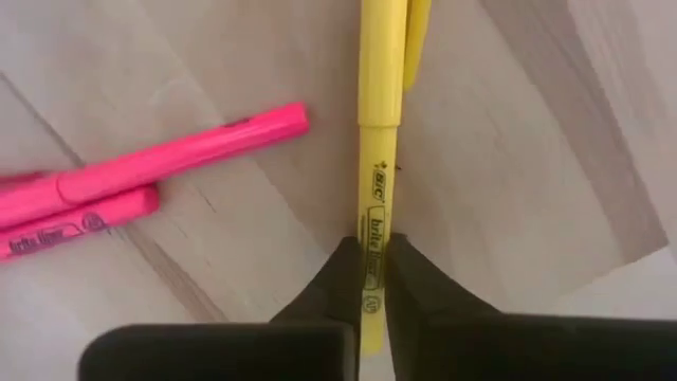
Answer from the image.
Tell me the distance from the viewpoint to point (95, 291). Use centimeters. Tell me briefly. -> The camera is separated from point (95, 291) by 11.7 cm.
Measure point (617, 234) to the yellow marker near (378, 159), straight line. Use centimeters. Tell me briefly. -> Straight-line distance, point (617, 234) to the yellow marker near (378, 159): 7.7 cm.
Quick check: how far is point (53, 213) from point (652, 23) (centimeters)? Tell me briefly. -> The estimated distance from point (652, 23) to point (53, 213) is 16.5 cm.
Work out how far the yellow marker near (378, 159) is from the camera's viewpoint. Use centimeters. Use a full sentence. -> By my estimate, the yellow marker near (378, 159) is 8.7 cm from the camera.
